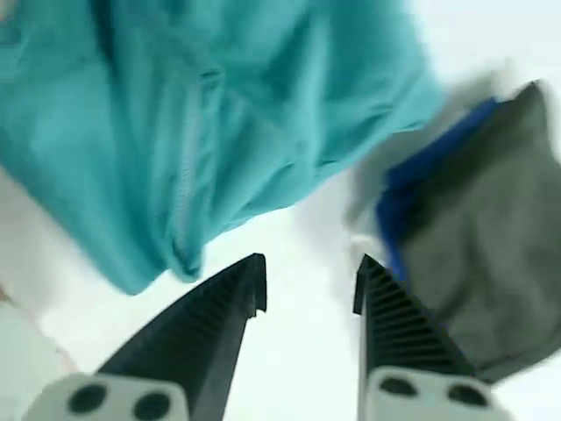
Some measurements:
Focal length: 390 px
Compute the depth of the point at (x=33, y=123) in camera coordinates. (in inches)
About 6.5 in from the camera.

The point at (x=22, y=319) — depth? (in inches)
Depth: 7.2 in.

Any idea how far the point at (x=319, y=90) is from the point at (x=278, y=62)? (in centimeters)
~2.6 cm

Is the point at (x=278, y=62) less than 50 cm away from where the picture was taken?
yes

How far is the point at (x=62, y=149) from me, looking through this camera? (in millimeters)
Roughly 171 mm from the viewpoint.

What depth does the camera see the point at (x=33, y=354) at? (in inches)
Somewhere near 7.3 in.

